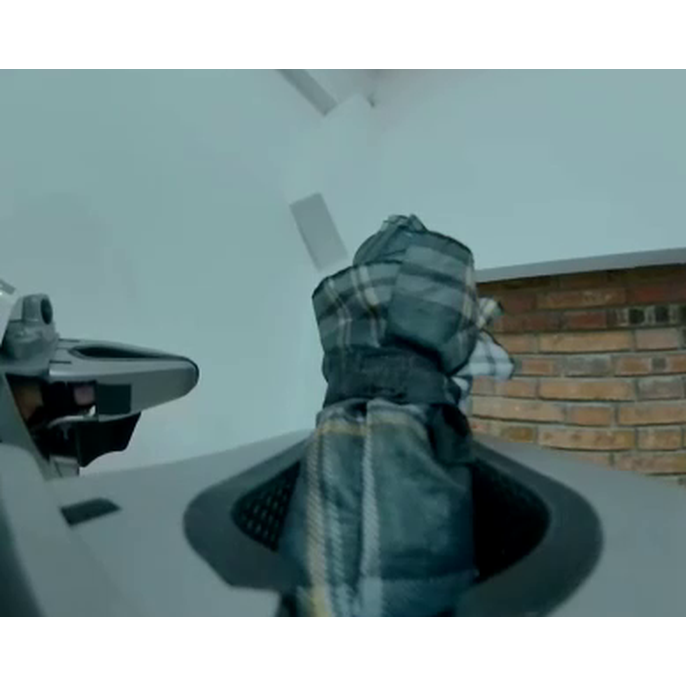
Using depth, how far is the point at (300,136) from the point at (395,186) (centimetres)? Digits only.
40.2
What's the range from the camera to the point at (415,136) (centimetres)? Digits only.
75.1
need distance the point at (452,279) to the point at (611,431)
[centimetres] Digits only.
68.8
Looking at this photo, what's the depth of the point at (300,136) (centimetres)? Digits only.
78.8
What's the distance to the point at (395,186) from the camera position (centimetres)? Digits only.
76.8
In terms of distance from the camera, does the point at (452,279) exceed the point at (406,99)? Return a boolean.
False
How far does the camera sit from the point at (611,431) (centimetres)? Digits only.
41.6
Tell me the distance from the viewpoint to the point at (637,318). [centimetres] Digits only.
39.9
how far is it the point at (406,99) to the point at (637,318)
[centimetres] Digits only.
118.2
